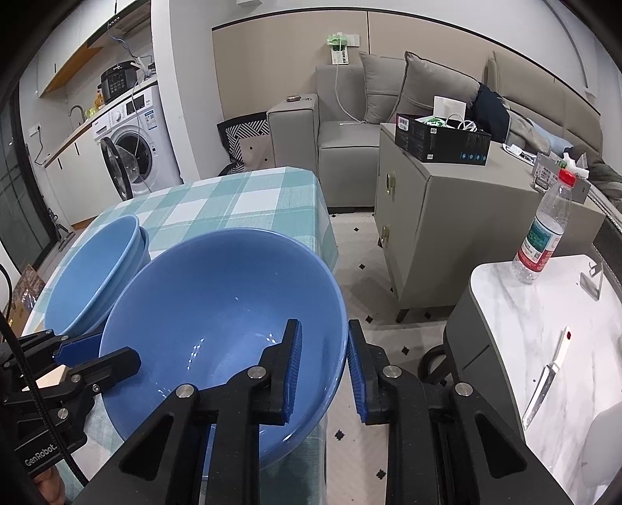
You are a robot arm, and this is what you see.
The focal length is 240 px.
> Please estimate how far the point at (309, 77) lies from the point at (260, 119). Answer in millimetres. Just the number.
459
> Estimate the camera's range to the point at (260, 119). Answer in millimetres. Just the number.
1405
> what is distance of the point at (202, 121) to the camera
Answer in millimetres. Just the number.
1118
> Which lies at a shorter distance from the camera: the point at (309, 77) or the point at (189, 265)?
point at (189, 265)
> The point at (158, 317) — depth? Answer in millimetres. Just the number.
157
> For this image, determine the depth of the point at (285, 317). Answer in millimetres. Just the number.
175
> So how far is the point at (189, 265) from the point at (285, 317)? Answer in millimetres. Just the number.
90
